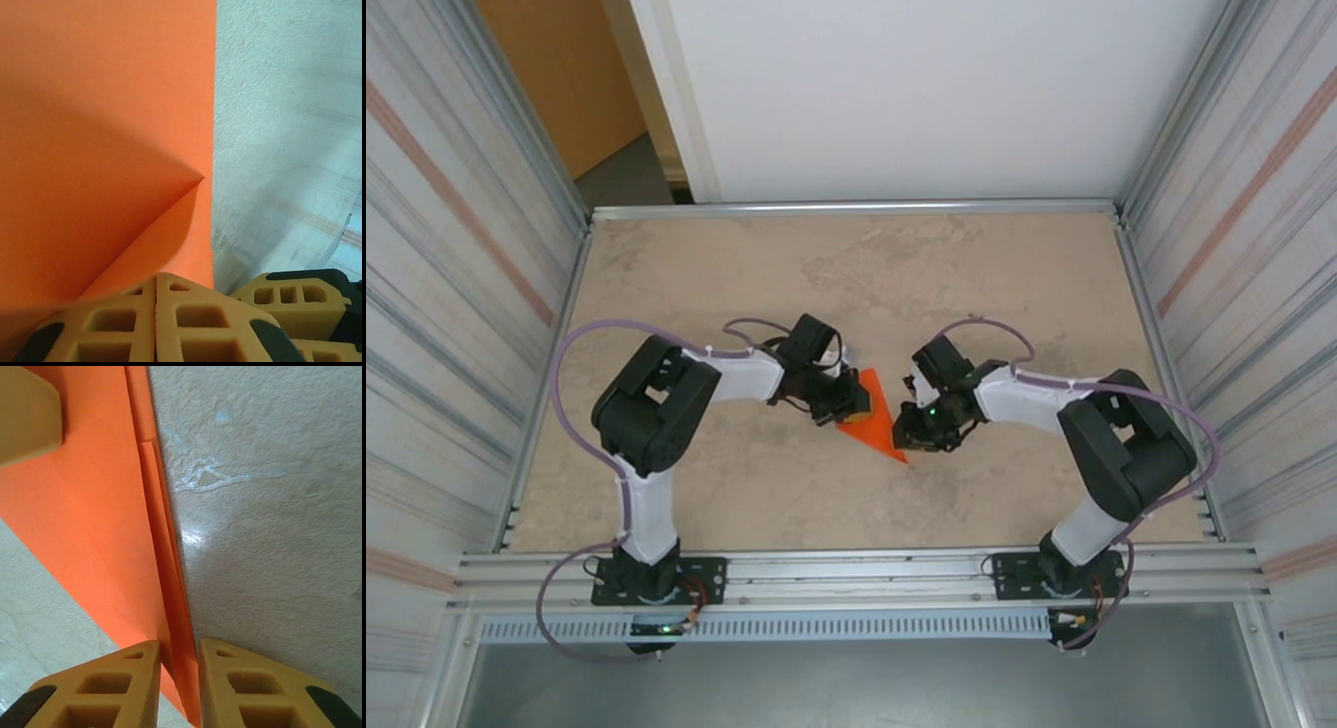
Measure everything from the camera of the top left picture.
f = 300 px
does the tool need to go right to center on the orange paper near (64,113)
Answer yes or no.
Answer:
No
